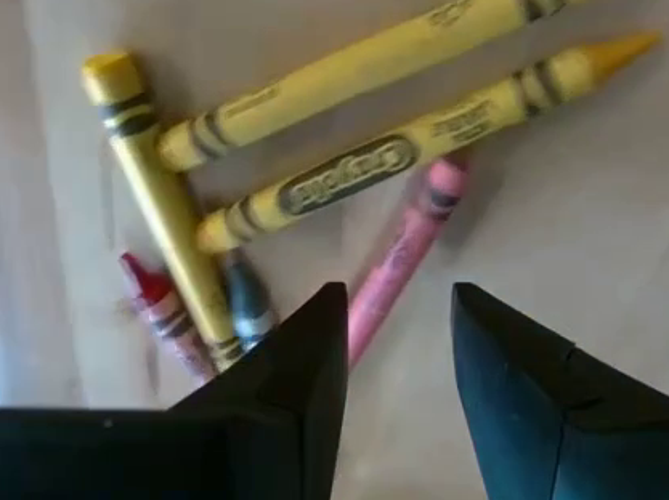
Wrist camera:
left or right: which way does the red crayon at pixel x=156, y=300 go to reach the yellow crayon at pixel x=563, y=77?
(A) left (B) right
(B)
Does the pink crayon at pixel x=427, y=212 lie within 5.2 centimetres of the gripper's fingertips in a direct line?
(A) Yes (B) No
(A)
Which way, up or down in the image, would the red crayon at pixel x=156, y=300 have to slide to end up at the pink crayon at pixel x=427, y=212?
(A) up (B) down
(A)
